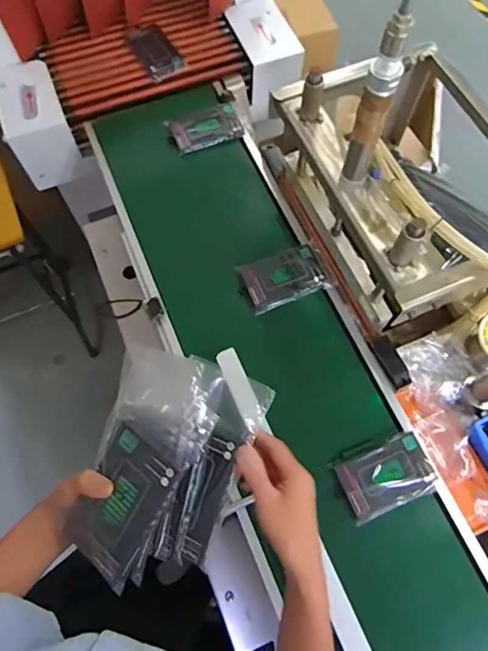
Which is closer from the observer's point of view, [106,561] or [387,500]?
[106,561]

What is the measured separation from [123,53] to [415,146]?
3.074ft

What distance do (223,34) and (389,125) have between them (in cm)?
44.0

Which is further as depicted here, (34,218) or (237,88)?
(34,218)

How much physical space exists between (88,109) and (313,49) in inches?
32.79

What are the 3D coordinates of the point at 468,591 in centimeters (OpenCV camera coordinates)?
(31.8, 37.7, 65.1)

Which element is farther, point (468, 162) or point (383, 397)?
point (468, 162)

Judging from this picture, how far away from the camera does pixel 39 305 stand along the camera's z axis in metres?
1.506

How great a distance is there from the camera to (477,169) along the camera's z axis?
1761mm

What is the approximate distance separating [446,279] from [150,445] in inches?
16.04

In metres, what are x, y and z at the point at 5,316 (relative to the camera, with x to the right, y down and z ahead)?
(-0.768, -0.030, 1.483)

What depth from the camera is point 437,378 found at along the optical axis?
0.788 metres

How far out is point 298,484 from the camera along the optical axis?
44.5 cm

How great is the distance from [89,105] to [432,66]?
25.86 inches

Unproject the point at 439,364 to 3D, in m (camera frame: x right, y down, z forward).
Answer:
(0.338, 0.067, 0.794)

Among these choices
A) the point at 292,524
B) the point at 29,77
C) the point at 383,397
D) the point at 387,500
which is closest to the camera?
the point at 292,524

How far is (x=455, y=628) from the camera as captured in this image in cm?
64.2

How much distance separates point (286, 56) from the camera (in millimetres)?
992

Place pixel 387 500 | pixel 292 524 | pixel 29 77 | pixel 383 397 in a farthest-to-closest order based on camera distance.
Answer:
1. pixel 29 77
2. pixel 383 397
3. pixel 387 500
4. pixel 292 524

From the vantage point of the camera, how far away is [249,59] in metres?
0.975

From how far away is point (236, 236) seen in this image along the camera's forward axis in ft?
3.447

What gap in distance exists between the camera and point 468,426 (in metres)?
0.764

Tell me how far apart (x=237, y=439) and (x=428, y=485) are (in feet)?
1.182
